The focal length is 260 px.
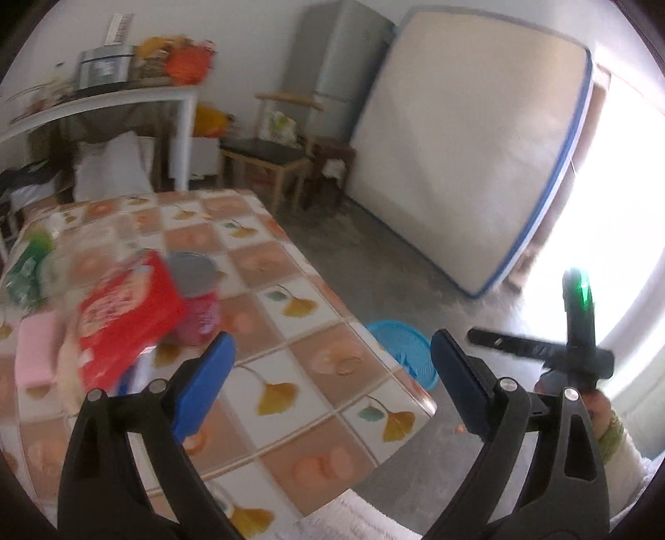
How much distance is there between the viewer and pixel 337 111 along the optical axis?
1.784 meters

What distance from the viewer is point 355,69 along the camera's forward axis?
62.11 inches

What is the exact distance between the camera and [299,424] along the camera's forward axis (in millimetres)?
216

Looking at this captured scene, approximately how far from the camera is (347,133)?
6.486ft

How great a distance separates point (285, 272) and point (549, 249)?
2.604 metres

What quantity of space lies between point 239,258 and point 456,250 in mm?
1347

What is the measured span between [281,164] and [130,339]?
1.073 m

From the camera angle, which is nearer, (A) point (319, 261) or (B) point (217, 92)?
(A) point (319, 261)

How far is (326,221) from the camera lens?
160.0 centimetres

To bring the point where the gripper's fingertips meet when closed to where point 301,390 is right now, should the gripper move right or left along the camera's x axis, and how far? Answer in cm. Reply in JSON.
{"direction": "left", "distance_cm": 3.5}

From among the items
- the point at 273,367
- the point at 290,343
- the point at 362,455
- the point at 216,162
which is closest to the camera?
the point at 362,455

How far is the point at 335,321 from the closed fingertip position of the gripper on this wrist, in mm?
219

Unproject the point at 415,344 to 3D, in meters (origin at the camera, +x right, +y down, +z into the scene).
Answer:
(0.250, 0.246, 0.729)

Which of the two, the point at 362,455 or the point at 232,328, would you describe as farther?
the point at 232,328

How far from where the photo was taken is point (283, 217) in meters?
1.500

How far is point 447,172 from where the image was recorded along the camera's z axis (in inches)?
53.38

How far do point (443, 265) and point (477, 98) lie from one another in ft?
3.534

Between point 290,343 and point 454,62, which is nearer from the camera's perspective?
point 290,343

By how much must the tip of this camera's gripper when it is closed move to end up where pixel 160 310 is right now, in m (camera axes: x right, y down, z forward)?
(-0.137, 0.002, 0.036)

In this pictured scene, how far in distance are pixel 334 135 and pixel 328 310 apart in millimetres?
1939

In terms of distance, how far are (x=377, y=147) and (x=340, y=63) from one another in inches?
29.39

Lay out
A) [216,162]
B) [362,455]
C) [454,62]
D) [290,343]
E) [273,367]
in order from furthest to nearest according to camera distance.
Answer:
[216,162] > [454,62] > [290,343] > [273,367] > [362,455]

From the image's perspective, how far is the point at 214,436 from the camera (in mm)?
179

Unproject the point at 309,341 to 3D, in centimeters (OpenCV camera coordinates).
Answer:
(-3.0, 9.5, 30.4)

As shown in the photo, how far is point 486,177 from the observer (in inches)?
46.60

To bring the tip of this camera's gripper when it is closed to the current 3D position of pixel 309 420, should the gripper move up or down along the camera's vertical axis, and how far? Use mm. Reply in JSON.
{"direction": "down", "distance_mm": 123}

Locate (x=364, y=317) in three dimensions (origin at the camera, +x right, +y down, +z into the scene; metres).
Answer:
(0.127, 0.216, 1.035)
